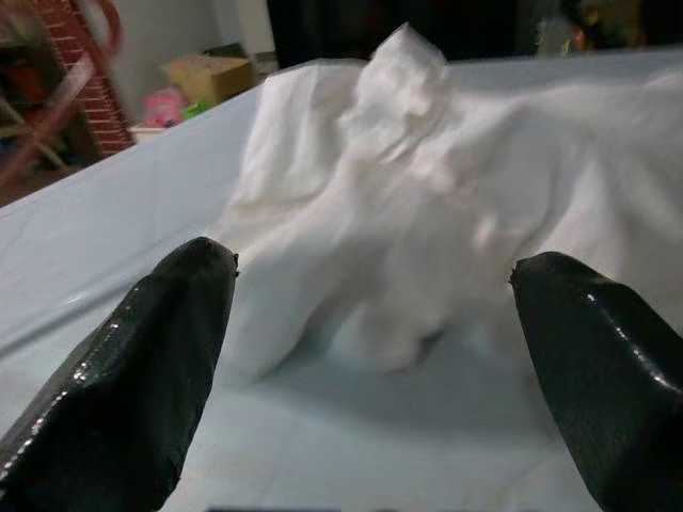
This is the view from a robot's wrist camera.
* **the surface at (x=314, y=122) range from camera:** 26 centimetres.
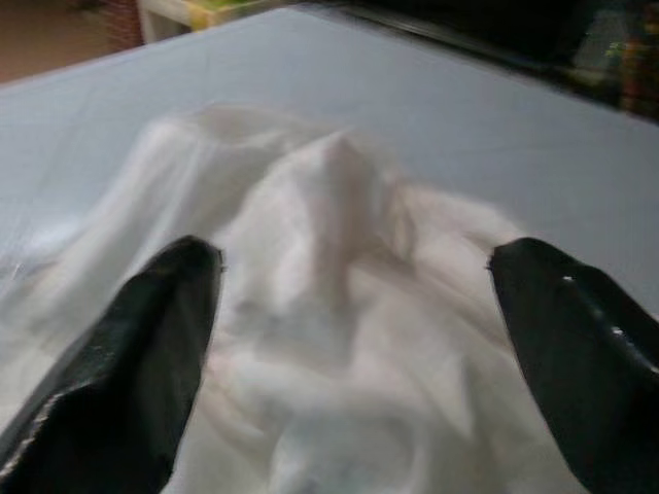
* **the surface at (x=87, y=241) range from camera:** 19 centimetres.
